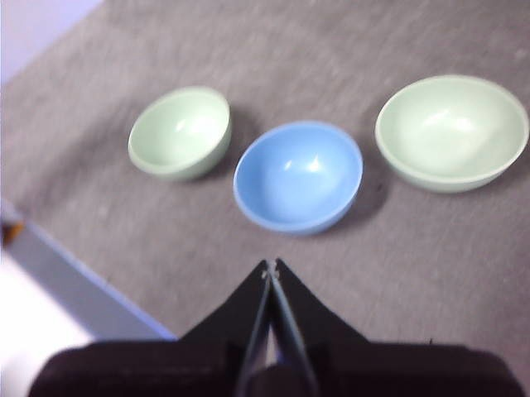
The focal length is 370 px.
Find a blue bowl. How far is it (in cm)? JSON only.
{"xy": [298, 175], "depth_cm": 44.2}
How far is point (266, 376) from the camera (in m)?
0.071
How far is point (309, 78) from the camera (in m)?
0.534
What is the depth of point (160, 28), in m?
0.712
